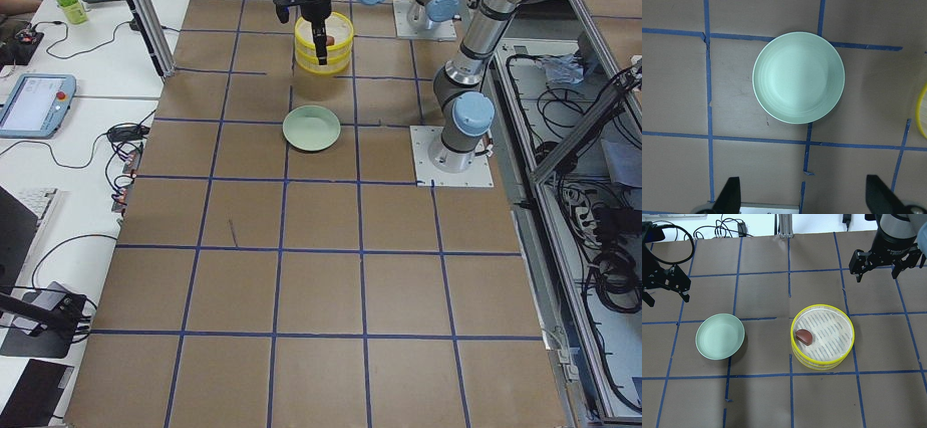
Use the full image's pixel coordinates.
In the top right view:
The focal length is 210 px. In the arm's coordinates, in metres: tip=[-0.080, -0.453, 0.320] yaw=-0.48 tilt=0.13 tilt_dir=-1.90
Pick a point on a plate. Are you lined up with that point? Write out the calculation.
Plate: at (798, 77)
Going straight down, the gripper lands at: (789, 99)
Gap right in the picture: about 0.020 m
Gap up in the picture: about 0.051 m
Picture right, in the arm's axes = (cos(yaw), sin(yaw)) = (cos(-0.48), sin(-0.48)) = (0.887, -0.462)
Picture up, in the arm's axes = (-sin(yaw), cos(yaw)) = (0.462, 0.887)
Move = gap right * picture right + gap up * picture up = 0.020 * (0.887, -0.462) + 0.051 * (0.462, 0.887) = (0.041, 0.036) m
Goal = tip + move = (-0.080, -0.453) + (0.041, 0.036) = (-0.039, -0.417) m
Length of the move = sqrt(0.041^2 + 0.036^2) = 0.055 m
Lined up (within 0.02 m)? 0.055 >= 0.02, so no
